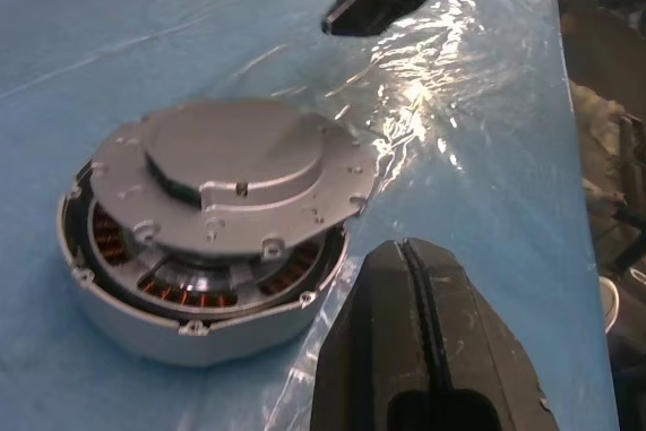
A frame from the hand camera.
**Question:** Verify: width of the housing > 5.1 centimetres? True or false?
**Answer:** true

